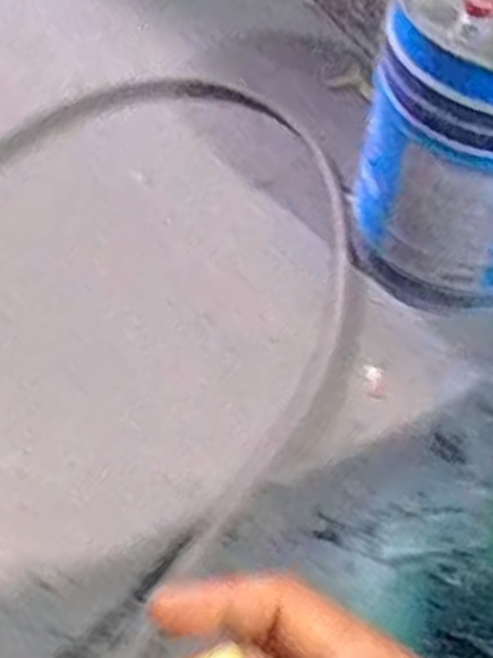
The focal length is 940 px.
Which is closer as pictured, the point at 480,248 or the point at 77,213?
the point at 480,248

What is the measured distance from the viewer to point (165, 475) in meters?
1.019

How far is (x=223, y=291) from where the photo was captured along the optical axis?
1.159 meters

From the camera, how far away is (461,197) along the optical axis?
1.035m

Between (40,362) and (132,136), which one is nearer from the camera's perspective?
(40,362)

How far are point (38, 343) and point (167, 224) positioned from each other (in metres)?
0.256

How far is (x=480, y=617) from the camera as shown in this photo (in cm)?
111.9

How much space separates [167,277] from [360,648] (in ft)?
2.918

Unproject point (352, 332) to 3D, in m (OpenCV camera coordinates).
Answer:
(0.128, 0.004, 1.130)

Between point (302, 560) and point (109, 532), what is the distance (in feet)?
0.777

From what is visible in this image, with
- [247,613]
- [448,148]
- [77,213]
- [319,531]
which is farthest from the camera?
[77,213]

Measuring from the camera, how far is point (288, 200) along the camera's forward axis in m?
1.287

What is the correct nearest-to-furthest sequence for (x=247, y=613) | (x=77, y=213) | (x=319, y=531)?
1. (x=247, y=613)
2. (x=319, y=531)
3. (x=77, y=213)

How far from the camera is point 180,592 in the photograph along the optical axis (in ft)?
1.054

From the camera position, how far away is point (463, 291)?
1148 millimetres

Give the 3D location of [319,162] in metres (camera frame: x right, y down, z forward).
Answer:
(0.103, -0.235, 1.326)

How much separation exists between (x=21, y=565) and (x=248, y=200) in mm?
578

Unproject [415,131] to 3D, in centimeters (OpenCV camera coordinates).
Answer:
(17.9, -20.9, 99.1)

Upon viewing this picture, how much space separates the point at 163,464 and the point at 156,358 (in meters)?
0.133

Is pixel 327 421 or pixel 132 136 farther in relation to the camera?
pixel 132 136

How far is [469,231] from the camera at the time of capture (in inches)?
42.34

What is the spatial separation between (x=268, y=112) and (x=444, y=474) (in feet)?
1.981

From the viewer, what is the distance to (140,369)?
3.552 feet
